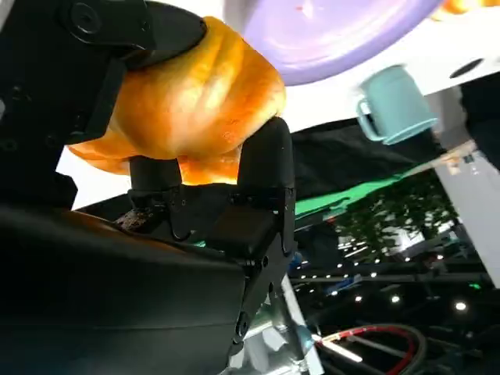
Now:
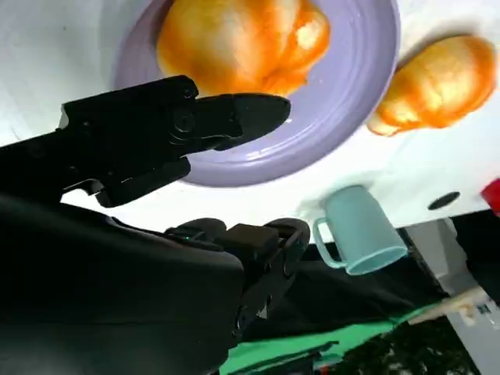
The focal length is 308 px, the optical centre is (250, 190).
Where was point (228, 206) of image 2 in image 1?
[287, 97]
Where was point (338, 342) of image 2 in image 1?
[349, 198]
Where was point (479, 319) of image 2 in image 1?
[462, 167]
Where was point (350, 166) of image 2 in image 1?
[396, 49]
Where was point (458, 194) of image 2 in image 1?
[481, 60]
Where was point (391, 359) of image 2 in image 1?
[380, 208]
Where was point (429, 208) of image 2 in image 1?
[452, 76]
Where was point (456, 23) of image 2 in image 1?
out of view
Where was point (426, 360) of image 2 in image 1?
[409, 205]
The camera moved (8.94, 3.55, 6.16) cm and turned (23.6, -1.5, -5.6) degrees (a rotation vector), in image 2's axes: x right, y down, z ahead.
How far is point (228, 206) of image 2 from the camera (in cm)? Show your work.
In image 1: (287, 97)
Lens distortion: small
With the camera's turn undone = (287, 97) rotated by (-23.6, 1.5, 5.6) degrees = (296, 231)
Disparity in x = 296 - 228 = 68 px
Pixels from centre = 296 - 250 = 46 px
Depth = (focal length * move right - pixels from centre * move ahead) / disparity = (308 * 8.94 - 46 * 6.16) / 68 = (2753.52 - 283.36) / 68 = 2470.16 / 68 = 36.3 cm
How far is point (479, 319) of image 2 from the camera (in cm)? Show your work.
In image 1: (462, 167)
Lens distortion: small
With the camera's turn undone = (462, 167) rotated by (-23.6, 1.5, 5.6) degrees = (485, 323)
Disparity in x = 485 - 479 = 6 px, too small to triangulate
Estimated depth ≈ 187.8 cm
